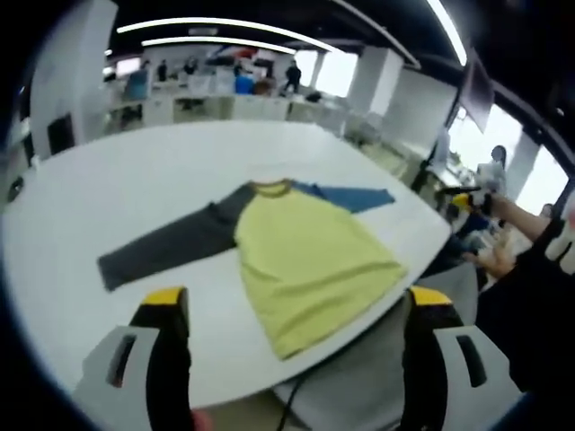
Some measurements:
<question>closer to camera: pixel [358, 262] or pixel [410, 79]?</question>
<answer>Pixel [358, 262]</answer>
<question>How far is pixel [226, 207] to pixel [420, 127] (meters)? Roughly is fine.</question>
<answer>4.95 m</answer>
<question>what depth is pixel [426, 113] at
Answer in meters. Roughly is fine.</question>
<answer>3.36 m</answer>
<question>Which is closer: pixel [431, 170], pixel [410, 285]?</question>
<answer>Pixel [410, 285]</answer>
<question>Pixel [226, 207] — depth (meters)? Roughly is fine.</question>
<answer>0.45 m</answer>
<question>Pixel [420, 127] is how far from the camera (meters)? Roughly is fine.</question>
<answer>3.60 m</answer>
